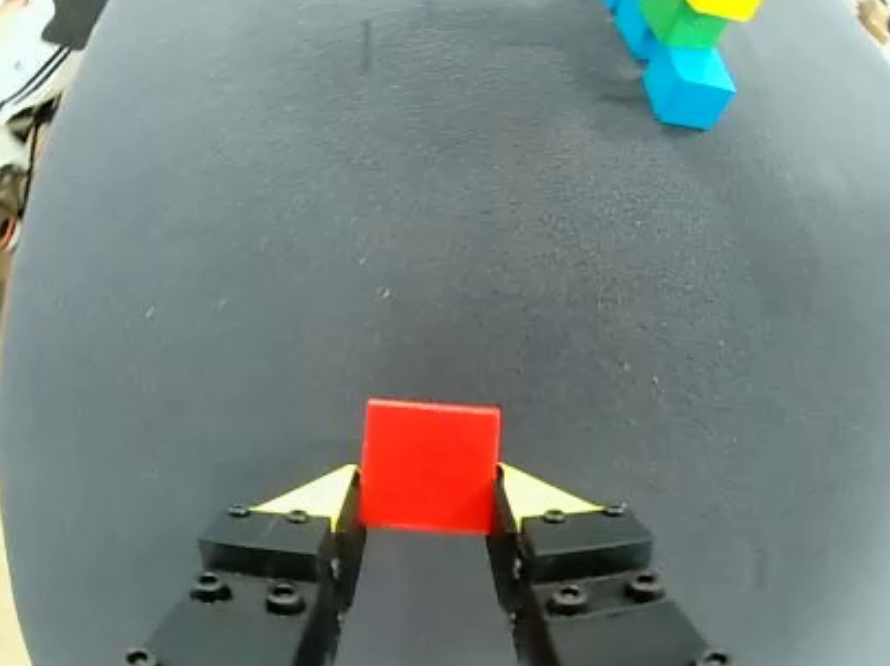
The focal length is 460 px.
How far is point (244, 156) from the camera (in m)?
0.178
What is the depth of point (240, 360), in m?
0.153
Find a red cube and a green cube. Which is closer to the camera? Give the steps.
Red cube: pixel (430, 461), depth ≈ 10.0 cm
Green cube: pixel (682, 29), depth ≈ 14.9 cm
Comparison: 10.0 < 14.9
Closer: red cube
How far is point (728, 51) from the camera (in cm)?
20.6
